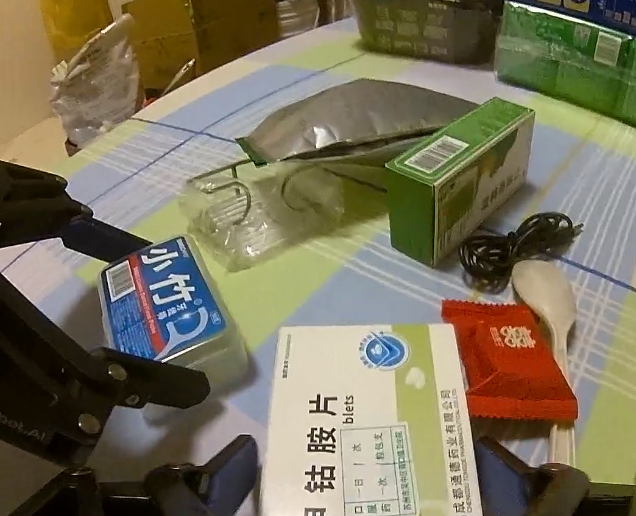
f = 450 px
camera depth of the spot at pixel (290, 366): 16.7 centimetres
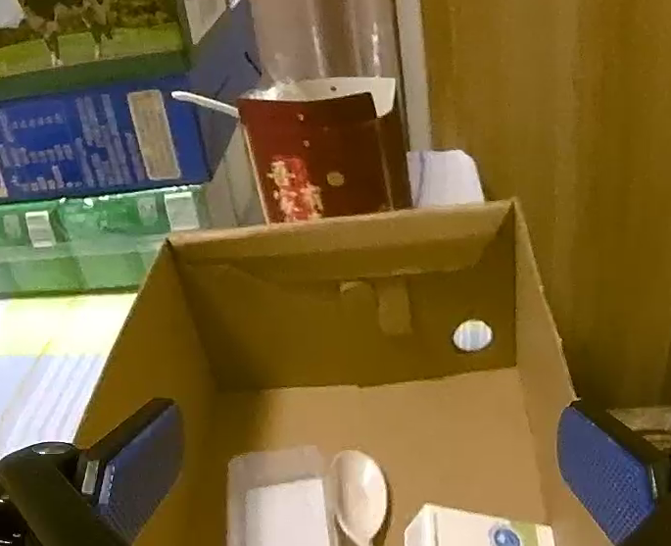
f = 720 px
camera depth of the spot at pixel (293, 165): 51.7 centimetres
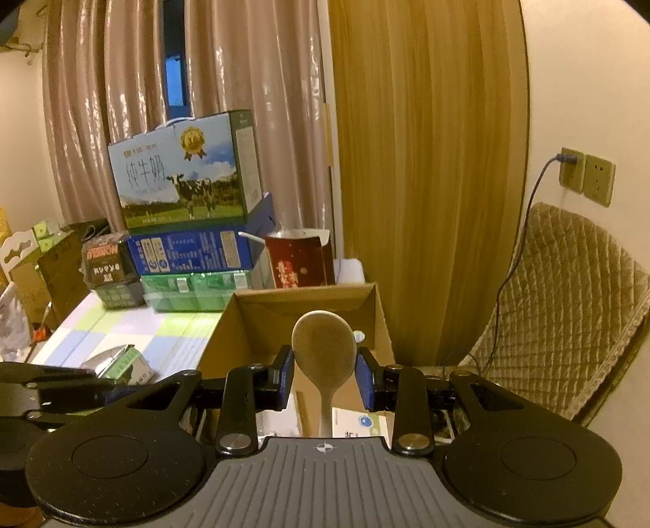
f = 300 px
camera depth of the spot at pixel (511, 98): 54.7 centimetres
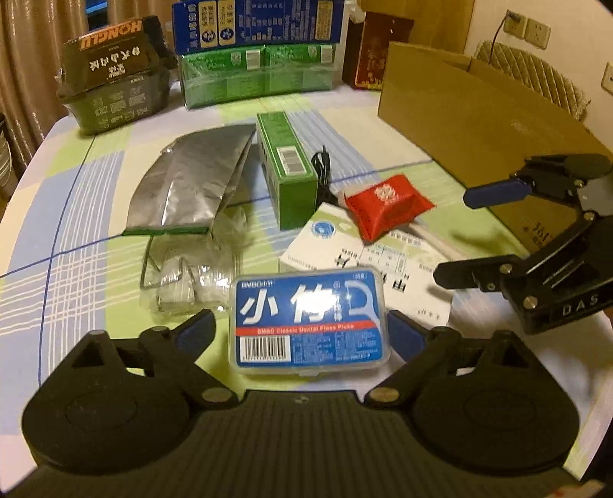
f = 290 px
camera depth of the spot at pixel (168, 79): 37.0 centimetres
